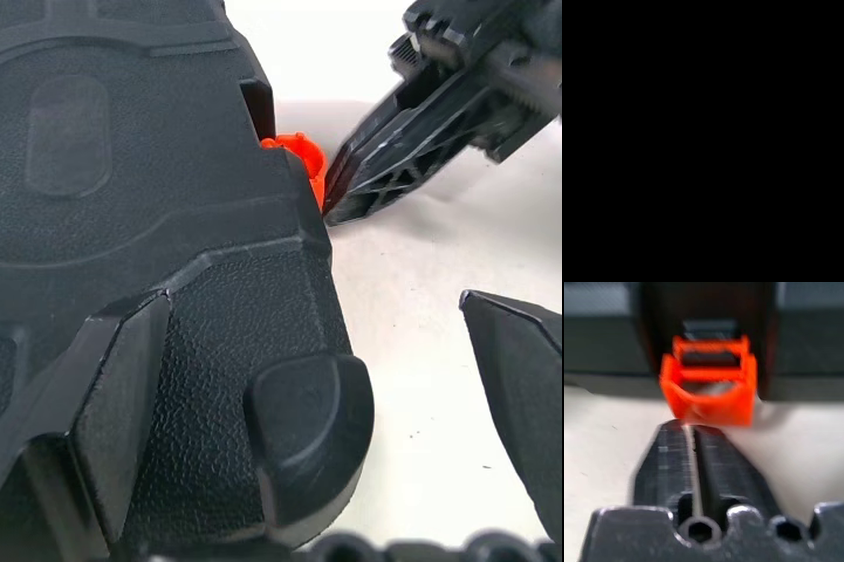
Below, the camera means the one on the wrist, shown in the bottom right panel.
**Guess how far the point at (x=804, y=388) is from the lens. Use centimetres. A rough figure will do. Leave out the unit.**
10

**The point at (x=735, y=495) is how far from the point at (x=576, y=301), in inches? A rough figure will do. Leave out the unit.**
3

